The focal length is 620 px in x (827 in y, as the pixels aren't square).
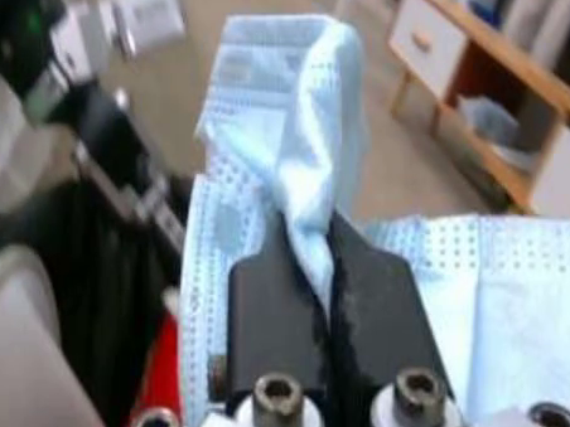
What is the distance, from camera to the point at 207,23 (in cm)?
227.8

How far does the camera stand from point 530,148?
6.663 feet

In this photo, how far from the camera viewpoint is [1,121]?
0.848 meters

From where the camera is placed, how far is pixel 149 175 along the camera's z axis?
1.182 feet

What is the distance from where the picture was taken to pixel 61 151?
995mm

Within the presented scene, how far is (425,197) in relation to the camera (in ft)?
6.305

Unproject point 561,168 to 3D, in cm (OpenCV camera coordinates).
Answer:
(72.7, -8.8, 166.1)

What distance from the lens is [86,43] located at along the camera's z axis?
350mm

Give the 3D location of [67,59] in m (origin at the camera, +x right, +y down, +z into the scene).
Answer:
(-0.124, -0.066, 0.346)

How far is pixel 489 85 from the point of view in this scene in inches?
84.72

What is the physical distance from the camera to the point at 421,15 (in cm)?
233.8
